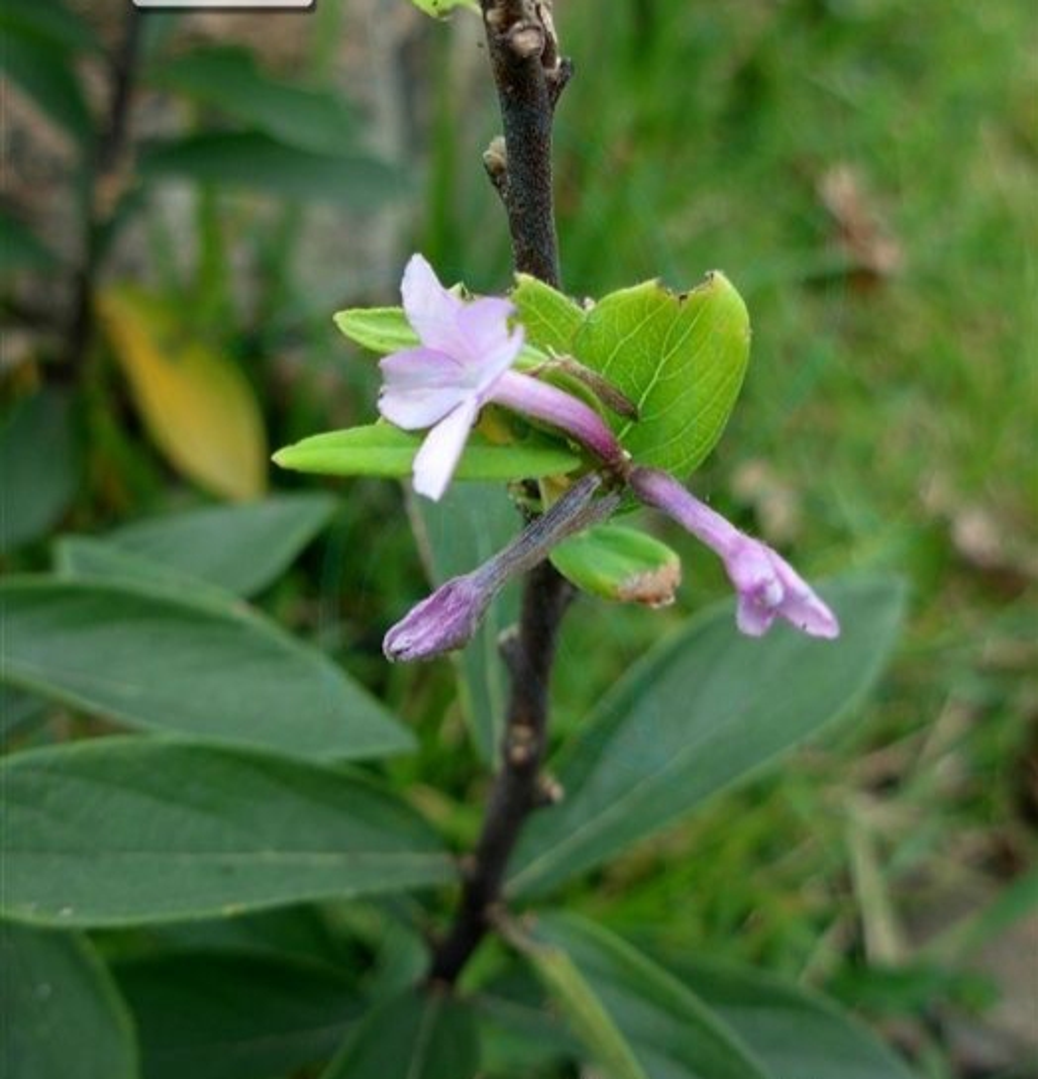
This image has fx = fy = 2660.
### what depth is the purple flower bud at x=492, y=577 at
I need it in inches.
6.7 inches

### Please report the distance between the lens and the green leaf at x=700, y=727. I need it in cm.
25.2 centimeters

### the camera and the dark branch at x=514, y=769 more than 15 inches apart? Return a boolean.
False

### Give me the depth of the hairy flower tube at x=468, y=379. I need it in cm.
16.3 centimeters

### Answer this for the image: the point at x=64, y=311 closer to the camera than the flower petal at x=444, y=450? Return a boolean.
False

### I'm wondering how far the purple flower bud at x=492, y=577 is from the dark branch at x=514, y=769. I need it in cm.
4.9 centimeters

